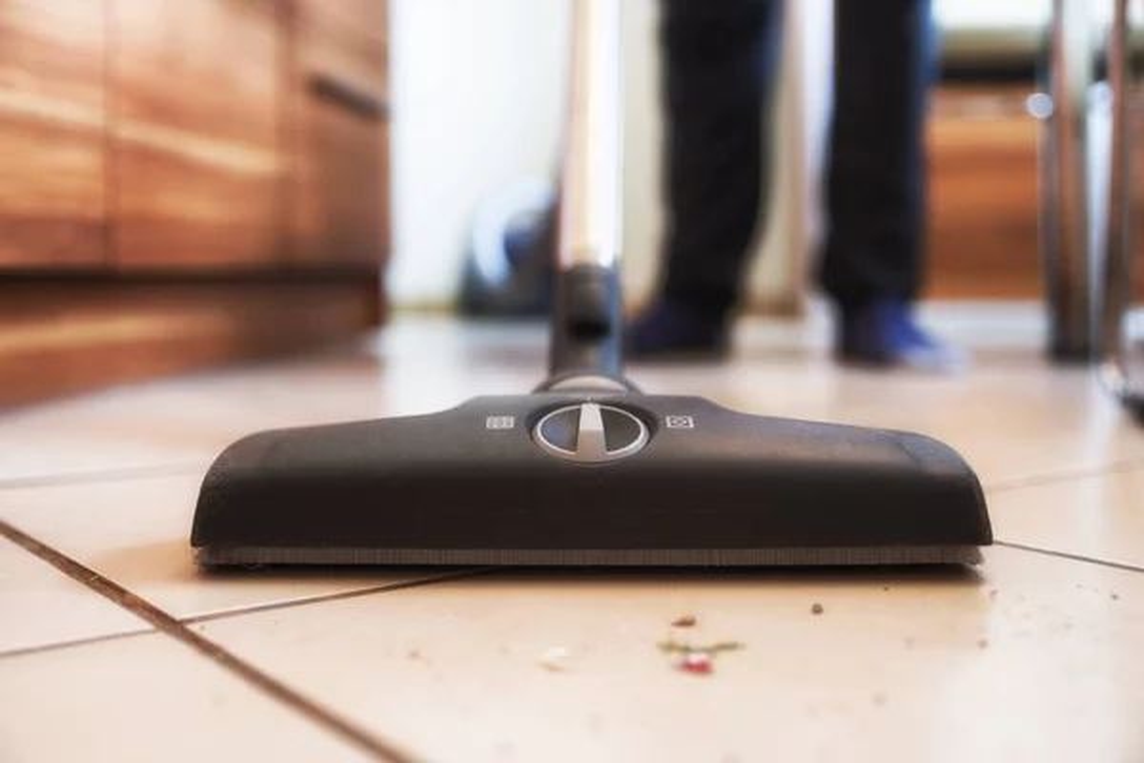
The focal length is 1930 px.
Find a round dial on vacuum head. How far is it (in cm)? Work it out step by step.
Position in the image: (592, 433)
Endpoints: (532, 432), (647, 435)
Size in pixels = sqrt((647 - 532)^2 + (435 - 432)^2) = 115 px
Real size ≈ 4.1 cm
Depth = focal length * real size / size in pixels = 1930 * 4.1 / 115 = 68.8 cm
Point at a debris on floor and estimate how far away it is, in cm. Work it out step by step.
Position in the image: (696, 655)
Endpoints: (662, 651), (742, 647)
Size in pixels = sqrt((742 - 662)^2 + (651 - 647)^2) = 80 px
Real size ≈ 2.4 cm
Depth = focal length * real size / size in pixels = 1930 * 2.4 / 80 = 57.9 cm
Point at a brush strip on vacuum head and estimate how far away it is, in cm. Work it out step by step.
Position in the image: (603, 557)
Endpoints: (197, 557), (980, 557)
Size in pixels = 980 - 197 = 783 px
Real size ≈ 27.1 cm
Depth = focal length * real size / size in pixels = 1930 * 27.1 / 783 = 66.8 cm
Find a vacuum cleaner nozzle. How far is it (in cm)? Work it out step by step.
Position in the image: (588, 489)
Endpoints: (204, 489), (977, 489)
Size in pixels = 977 - 204 = 773 px
Real size ≈ 26.7 cm
Depth = focal length * real size / size in pixels = 1930 * 26.7 / 773 = 66.7 cm
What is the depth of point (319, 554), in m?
0.67
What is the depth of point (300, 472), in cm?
67.3
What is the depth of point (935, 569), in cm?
68.6
